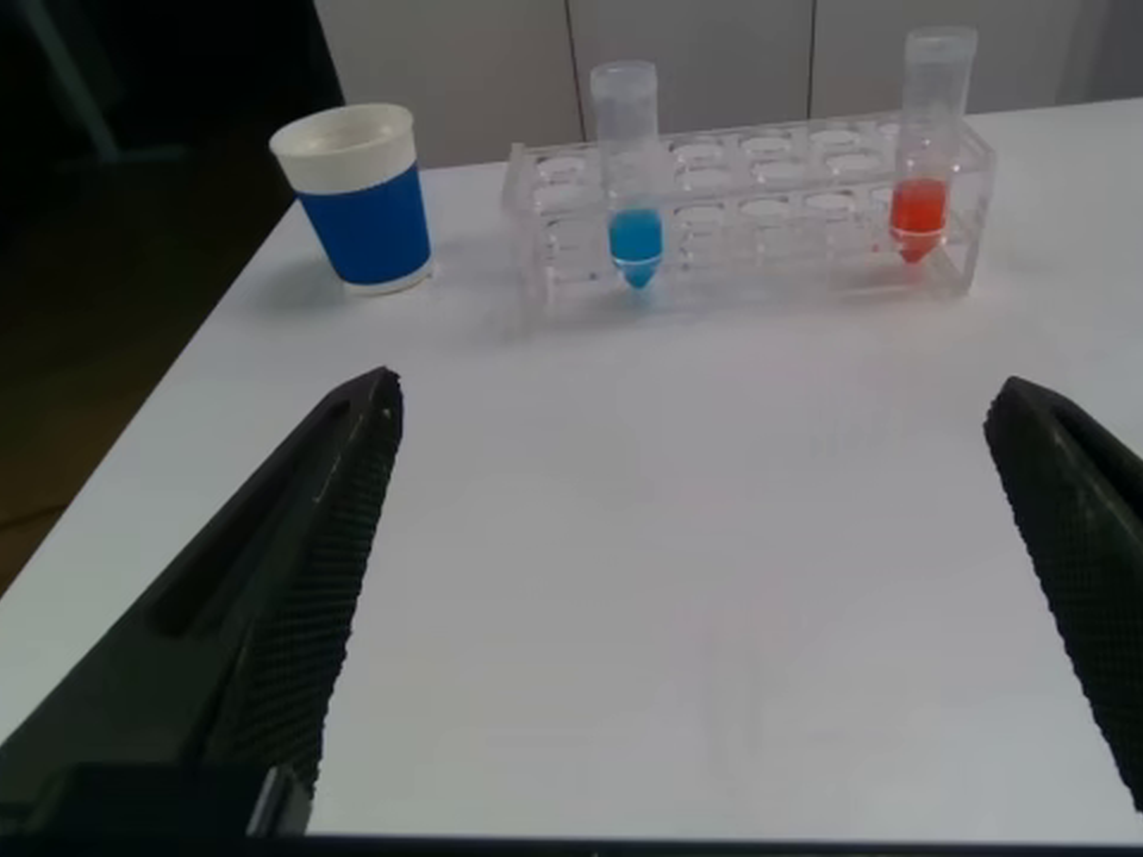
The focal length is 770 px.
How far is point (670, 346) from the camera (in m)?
0.39
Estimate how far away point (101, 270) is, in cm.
229.1
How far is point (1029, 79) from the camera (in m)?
1.08
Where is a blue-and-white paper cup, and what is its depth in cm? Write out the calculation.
Pixel: (353, 217)
Edges: (337, 107), (364, 291)
Span in pixels = √((364 − 337)² + (291 − 107)²) = 186 px
True span ≈ 10.7 cm
Depth = focal length × true span ÷ span in pixels = 770 × 10.7 ÷ 186 = 44.3 cm
